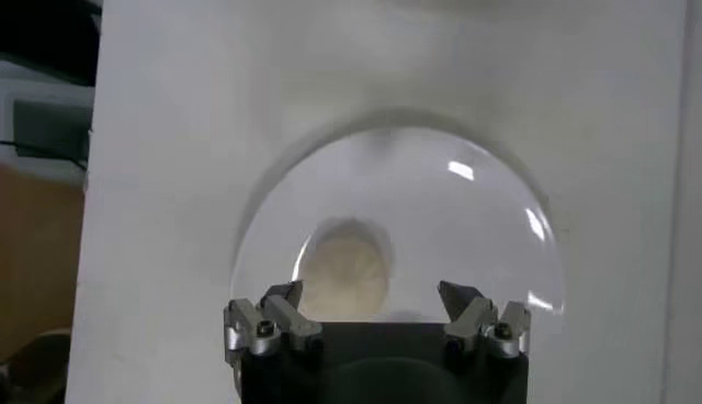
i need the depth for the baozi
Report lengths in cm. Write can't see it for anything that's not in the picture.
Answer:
34.2
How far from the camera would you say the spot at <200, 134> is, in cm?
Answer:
33.5
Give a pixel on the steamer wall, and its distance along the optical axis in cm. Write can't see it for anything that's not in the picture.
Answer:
can't see it
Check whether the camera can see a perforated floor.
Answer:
No.
